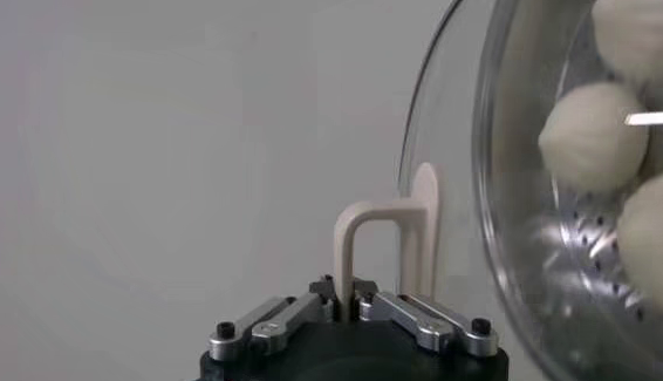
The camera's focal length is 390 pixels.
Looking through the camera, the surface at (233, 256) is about 526 mm away.
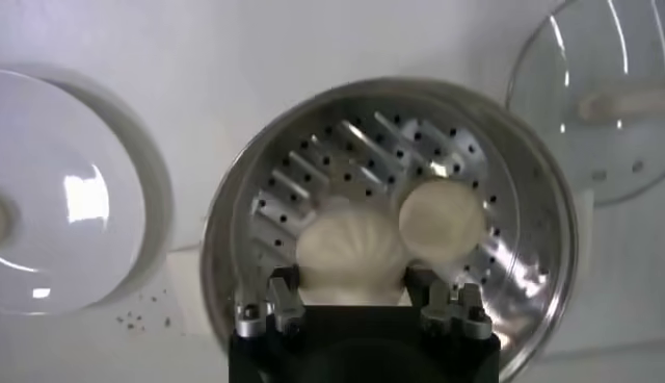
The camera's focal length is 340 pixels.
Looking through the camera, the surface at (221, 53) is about 424 mm away.
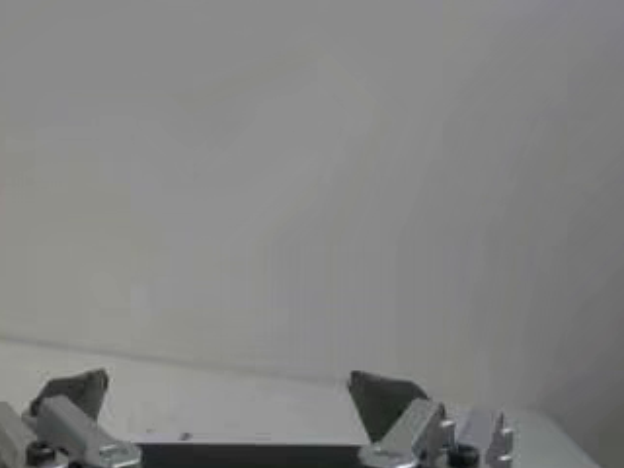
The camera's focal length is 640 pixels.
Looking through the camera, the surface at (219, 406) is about 569 mm away.
